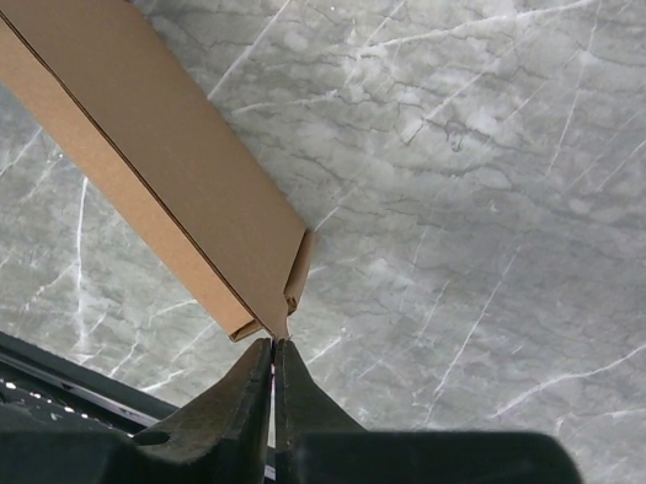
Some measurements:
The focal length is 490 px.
Input: distance from fingertips to the sharp brown cardboard paper box at <85, 64>?
Output: The gap is 10.7 centimetres.
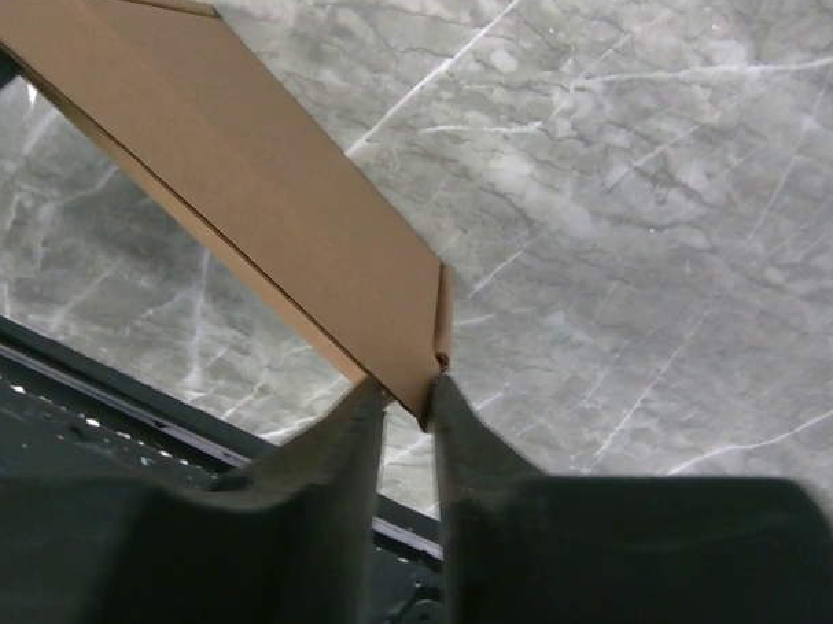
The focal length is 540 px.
Input: distance from fingertips to the sharp brown cardboard paper box at <146, 70>?
Output: The gap is 10.2 centimetres.
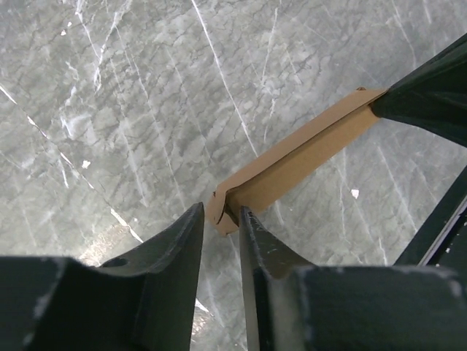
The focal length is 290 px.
Input: distance from fingertips to the sharp brown cardboard paper box at <266, 178>?
Output: The gap is 4.1 centimetres.
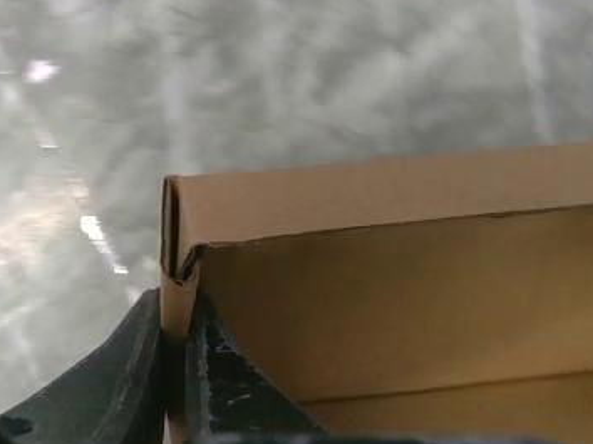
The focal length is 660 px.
Input: distance from fingertips to the sharp brown cardboard paper box at <531, 292>?
Output: The gap is 8.7 centimetres.
